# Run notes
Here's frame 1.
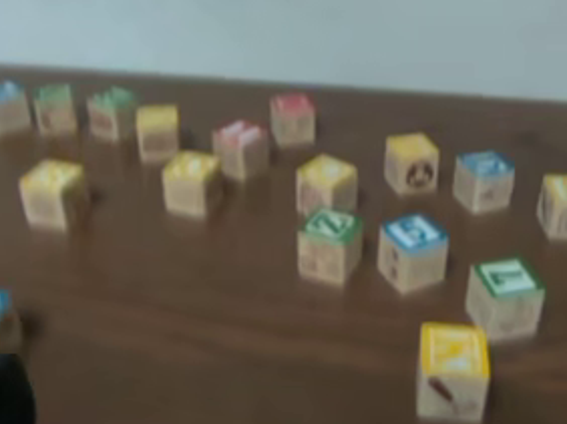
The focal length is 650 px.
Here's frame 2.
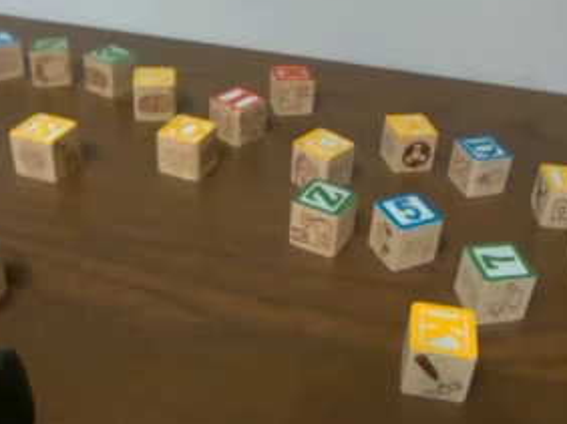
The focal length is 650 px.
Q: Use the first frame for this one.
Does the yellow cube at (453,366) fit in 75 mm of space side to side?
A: Yes
